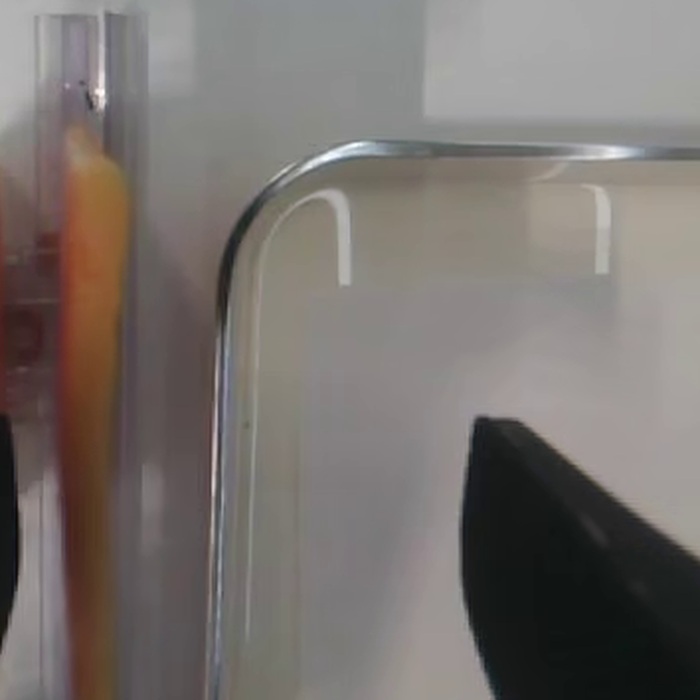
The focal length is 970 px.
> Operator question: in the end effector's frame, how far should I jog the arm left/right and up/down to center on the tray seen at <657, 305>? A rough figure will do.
right: 10 cm, down: 3 cm
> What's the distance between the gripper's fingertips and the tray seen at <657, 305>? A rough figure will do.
around 15 cm
